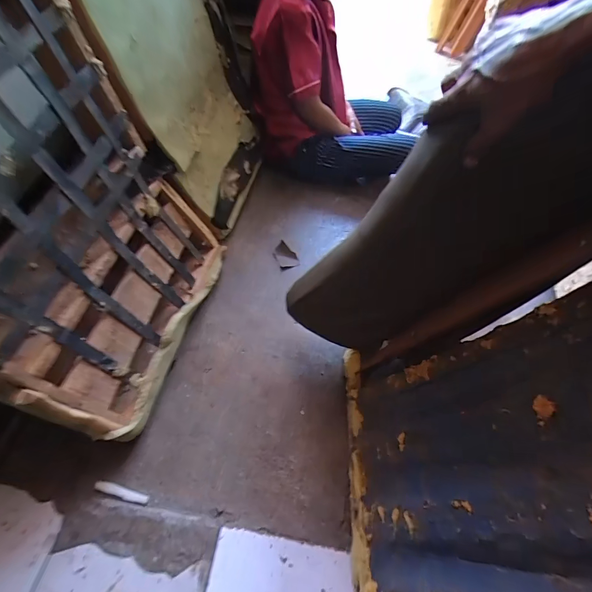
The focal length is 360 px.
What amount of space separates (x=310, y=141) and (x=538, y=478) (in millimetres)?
1054

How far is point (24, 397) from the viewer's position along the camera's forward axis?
1.925 ft

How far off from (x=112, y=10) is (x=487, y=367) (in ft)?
3.002

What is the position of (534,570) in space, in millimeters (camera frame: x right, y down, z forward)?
(278, 320, 421)

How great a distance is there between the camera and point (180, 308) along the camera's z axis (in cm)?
91.5

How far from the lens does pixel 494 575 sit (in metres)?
0.456

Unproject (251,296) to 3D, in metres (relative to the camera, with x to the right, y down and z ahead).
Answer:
(-0.124, 0.002, 1.015)

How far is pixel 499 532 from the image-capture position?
455 millimetres

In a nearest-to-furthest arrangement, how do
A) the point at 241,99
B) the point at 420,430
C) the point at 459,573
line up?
the point at 459,573
the point at 420,430
the point at 241,99

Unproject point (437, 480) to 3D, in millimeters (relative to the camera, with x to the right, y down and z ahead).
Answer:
(219, 285, 557)

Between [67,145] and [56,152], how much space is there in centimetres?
2.8

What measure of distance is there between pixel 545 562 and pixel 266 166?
3.722ft

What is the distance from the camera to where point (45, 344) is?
2.042ft

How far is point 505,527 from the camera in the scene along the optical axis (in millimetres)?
452

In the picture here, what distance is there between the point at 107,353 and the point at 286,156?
81.3 cm

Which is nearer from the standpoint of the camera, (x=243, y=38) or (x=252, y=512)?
(x=252, y=512)

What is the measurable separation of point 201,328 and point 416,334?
53.3 cm

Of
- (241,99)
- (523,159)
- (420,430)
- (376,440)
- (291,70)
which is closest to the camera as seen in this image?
(523,159)

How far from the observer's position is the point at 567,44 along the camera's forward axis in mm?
298

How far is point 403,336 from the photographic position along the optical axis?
29.14 inches

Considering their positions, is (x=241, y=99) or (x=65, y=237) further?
(x=241, y=99)

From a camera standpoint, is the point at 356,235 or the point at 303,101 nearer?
the point at 356,235

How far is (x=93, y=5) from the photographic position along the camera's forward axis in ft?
2.128
